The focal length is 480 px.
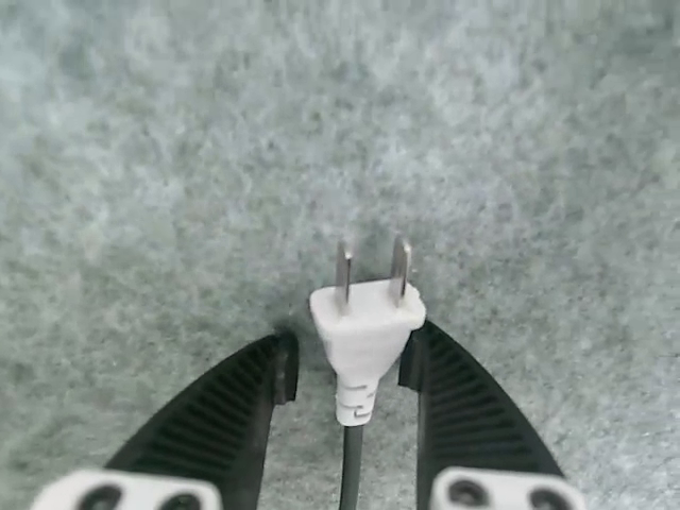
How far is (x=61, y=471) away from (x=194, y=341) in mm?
63

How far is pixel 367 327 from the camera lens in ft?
0.349

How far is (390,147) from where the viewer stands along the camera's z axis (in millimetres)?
120

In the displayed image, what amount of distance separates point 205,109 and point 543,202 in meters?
0.091

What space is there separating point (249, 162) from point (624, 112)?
0.097 meters

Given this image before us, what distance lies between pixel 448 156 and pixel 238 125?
5.3cm

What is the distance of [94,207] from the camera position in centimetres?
11.6

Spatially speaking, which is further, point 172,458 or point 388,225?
point 388,225

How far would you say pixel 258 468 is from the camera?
95mm

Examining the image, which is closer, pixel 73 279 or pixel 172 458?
pixel 172 458

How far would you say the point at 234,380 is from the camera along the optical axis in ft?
0.339

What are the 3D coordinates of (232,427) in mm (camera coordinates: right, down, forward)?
(-23, 33, 92)

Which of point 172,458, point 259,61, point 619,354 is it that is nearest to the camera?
point 172,458

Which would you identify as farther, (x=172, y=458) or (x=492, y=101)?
(x=492, y=101)

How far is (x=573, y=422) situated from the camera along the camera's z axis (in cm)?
16.7

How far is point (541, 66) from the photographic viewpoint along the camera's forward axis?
0.383ft

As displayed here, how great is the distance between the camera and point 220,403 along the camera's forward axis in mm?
97

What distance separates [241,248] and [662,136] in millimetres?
116

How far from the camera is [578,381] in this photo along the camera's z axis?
0.523ft

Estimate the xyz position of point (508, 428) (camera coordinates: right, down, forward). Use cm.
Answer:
(2.8, 3.0, 8.4)

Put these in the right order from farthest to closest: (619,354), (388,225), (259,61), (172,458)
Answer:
(619,354), (388,225), (259,61), (172,458)

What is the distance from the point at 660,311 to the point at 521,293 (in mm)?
49

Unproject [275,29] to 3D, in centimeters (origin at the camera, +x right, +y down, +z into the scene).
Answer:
(-1.6, -5.0, 10.6)
